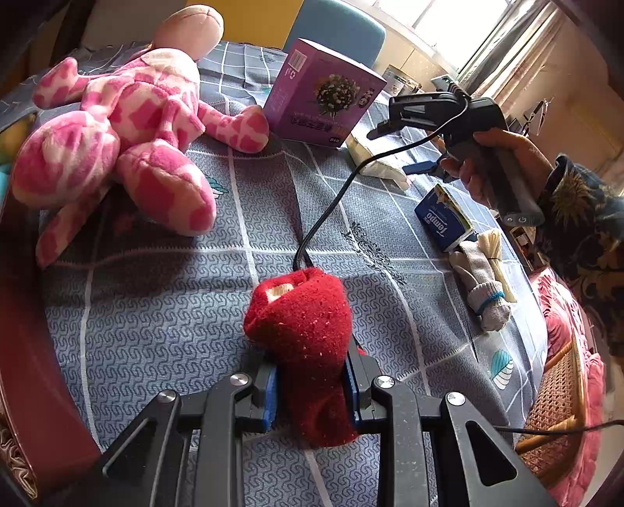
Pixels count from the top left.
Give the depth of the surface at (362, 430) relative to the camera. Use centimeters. About 6.5 cm from the camera.
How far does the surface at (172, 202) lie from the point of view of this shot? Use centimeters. The surface at (172, 202) sits about 9.6 cm away.
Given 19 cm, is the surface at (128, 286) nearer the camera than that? Yep
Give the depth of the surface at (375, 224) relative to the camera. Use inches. Somewhere near 9.0 in.
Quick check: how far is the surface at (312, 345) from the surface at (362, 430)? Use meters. roughly 0.036 m
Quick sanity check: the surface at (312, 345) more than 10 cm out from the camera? Nope
